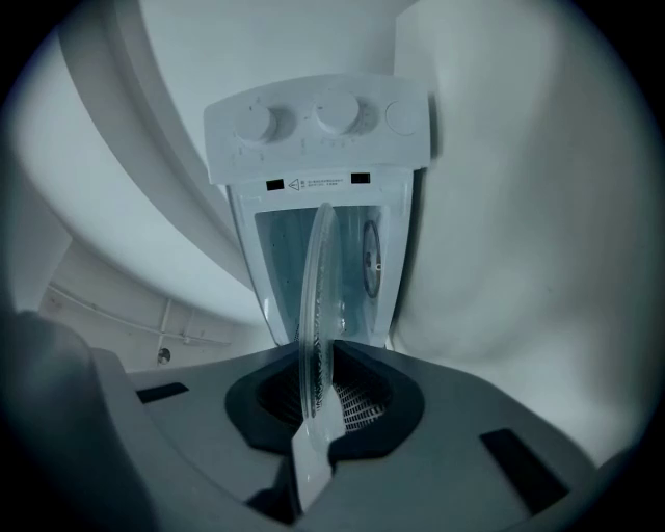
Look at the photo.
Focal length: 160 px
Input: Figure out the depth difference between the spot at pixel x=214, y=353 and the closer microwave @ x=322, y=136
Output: About 92.1 inches.
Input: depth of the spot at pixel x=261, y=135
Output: About 4.8 inches.
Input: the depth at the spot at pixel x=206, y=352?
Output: About 88.5 inches.
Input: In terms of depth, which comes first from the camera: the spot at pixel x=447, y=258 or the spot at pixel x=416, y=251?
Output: The spot at pixel x=447, y=258.
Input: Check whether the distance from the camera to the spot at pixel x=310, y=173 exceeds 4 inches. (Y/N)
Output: Y.
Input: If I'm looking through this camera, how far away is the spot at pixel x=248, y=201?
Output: About 7.3 inches.
